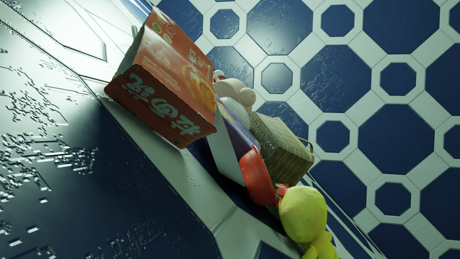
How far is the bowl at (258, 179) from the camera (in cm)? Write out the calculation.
Edges: (252, 145), (275, 207)
True span ≈ 13.0 cm
Span in the image = sqrt((275 - 252)^2 + (207 - 145)^2) = 66 px
Focal length ≈ 330 px
Distance = focal length * true span / span in the image = 330 * 13.0 / 66 = 65.0 cm
